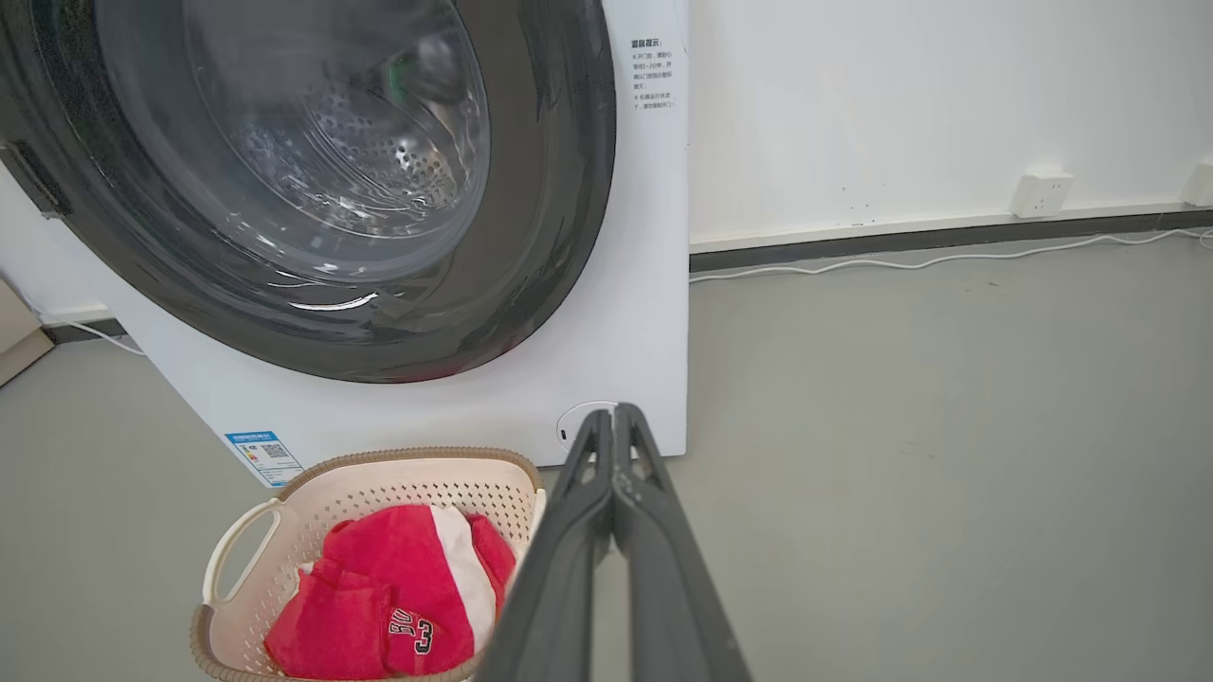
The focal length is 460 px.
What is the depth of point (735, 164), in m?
0.794
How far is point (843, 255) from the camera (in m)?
0.885
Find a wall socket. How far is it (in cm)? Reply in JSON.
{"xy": [1040, 192], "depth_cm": 78.0}
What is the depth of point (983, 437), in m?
0.555
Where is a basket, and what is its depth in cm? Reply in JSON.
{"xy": [380, 485], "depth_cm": 49.9}
